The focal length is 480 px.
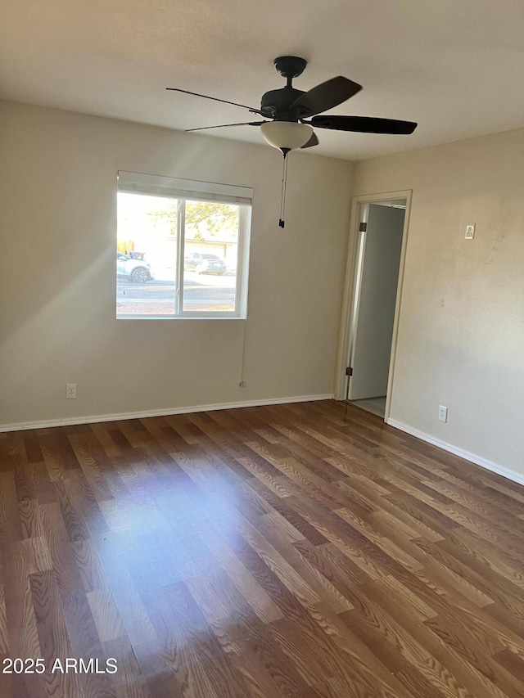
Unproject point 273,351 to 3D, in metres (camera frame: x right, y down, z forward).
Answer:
(0.11, 0.02, 4.74)

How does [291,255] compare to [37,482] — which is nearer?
[37,482]

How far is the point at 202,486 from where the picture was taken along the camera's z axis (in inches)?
119

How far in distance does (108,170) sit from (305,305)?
218 centimetres

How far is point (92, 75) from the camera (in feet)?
9.14

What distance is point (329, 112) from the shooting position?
334cm

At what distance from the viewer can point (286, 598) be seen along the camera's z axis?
6.77ft

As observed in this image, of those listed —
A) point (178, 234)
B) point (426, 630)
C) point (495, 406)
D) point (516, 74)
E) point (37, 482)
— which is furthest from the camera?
point (178, 234)

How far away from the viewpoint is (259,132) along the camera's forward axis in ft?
12.5

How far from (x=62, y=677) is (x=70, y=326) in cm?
269

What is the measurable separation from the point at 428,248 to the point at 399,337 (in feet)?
2.70

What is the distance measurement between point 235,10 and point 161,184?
2116 mm

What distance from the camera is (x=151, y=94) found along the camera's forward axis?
120 inches

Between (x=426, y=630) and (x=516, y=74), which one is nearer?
(x=426, y=630)

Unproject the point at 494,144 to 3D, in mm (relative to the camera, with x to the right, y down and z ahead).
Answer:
(1670, -1468, 3453)

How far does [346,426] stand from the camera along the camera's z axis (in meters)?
4.36

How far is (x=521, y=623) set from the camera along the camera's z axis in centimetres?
200

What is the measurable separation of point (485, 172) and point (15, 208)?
3.45m

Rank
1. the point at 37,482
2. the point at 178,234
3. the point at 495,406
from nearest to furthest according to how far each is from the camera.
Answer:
the point at 37,482, the point at 495,406, the point at 178,234

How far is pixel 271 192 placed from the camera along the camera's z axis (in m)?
4.46

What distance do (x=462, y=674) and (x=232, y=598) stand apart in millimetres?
910

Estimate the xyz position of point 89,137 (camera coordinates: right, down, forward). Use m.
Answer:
(-1.31, -1.61, 3.66)

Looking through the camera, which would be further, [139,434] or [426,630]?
[139,434]
